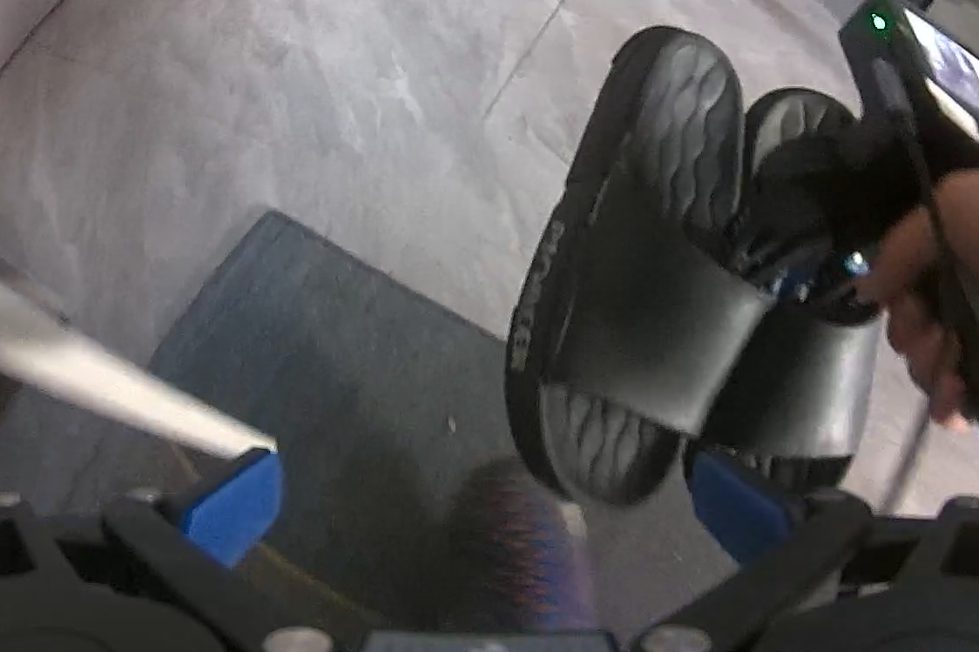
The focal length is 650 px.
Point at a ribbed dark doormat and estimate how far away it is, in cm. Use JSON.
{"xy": [378, 393], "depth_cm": 59.9}
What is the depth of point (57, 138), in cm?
70.9
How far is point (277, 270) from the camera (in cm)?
64.3
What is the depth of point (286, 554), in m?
0.544
